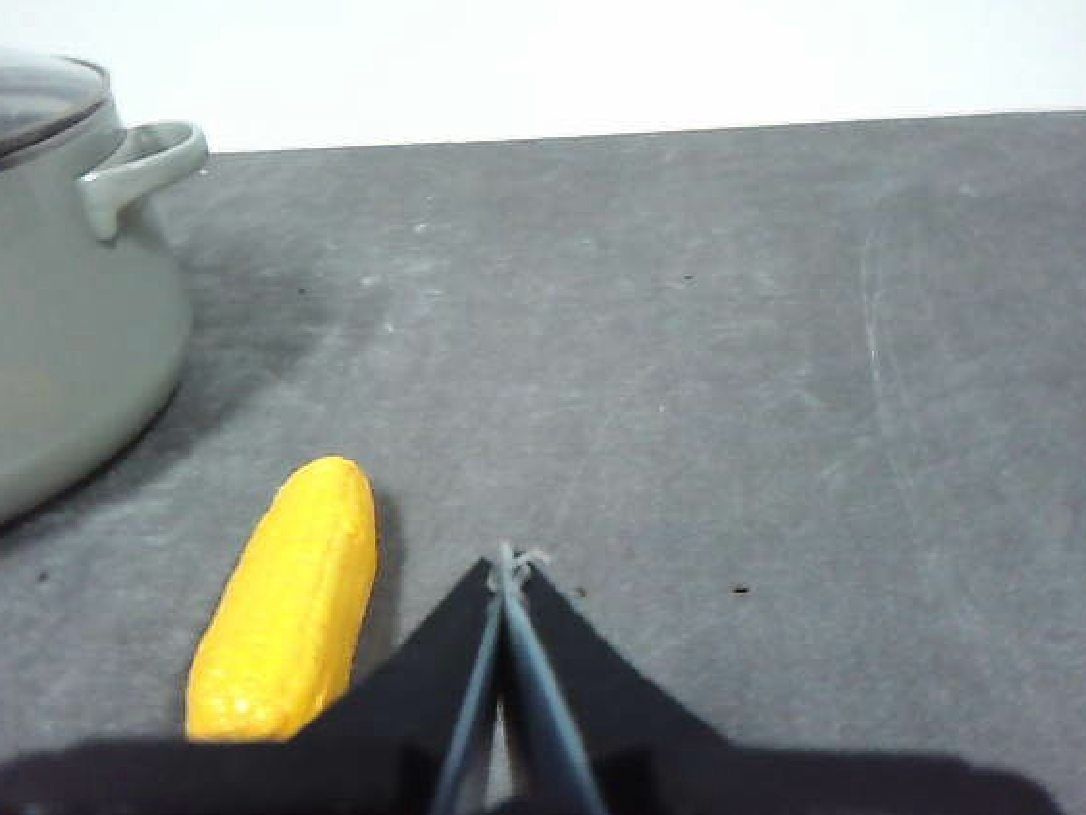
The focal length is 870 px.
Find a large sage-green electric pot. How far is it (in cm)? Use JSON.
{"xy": [37, 307], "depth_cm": 30.4}
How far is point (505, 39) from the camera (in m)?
0.686
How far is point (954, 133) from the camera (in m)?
0.661
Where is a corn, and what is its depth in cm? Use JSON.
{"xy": [276, 648], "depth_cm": 23.5}
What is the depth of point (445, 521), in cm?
32.9
